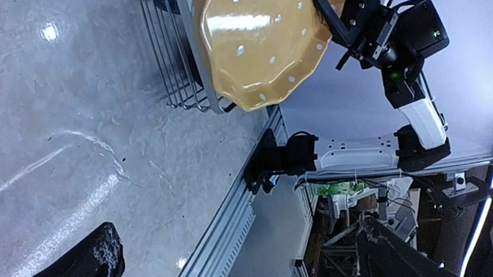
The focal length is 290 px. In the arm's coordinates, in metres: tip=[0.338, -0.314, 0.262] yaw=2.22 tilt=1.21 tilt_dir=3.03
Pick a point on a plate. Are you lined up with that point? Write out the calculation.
Plate: pixel (262, 36)
Going straight down, the gripper lands at: (11, 188)
Gap right in the image: about 0.098 m
Gap up in the image: about 0.130 m
Image right, in the arm's axes = (cos(yaw), sin(yaw)) = (cos(2.22), sin(2.22)) = (-0.605, 0.797)
Image up, in the arm's axes = (-sin(yaw), cos(yaw)) = (-0.797, -0.605)
Move = gap right * image right + gap up * image up = 0.098 * (-0.605, 0.797) + 0.130 * (-0.797, -0.605) = (-0.163, -0.001) m
New position = tip + move = (0.338, -0.314) + (-0.163, -0.001) = (0.175, -0.315) m
Length of the move = sqrt((-0.163)^2 + (-0.001)^2) = 0.163 m
Lined up (within 0.02 m)? 0.163 >= 0.02, so no
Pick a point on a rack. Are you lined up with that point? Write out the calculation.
Rack: pixel (176, 69)
Going straight down, the gripper lands at: (11, 188)
Gap right in the image: about 0.249 m
Gap up in the image: about 0.202 m
Image right, in the arm's axes = (cos(yaw), sin(yaw)) = (cos(2.22), sin(2.22)) = (-0.605, 0.797)
Image up, in the arm's axes = (-sin(yaw), cos(yaw)) = (-0.797, -0.605)
Move = gap right * image right + gap up * image up = 0.249 * (-0.605, 0.797) + 0.202 * (-0.797, -0.605) = (-0.312, 0.076) m
New position = tip + move = (0.338, -0.314) + (-0.312, 0.076) = (0.026, -0.238) m
Length of the move = sqrt((-0.312)^2 + 0.076^2) = 0.321 m
Lined up (within 0.02 m)? 0.321 >= 0.02, so no
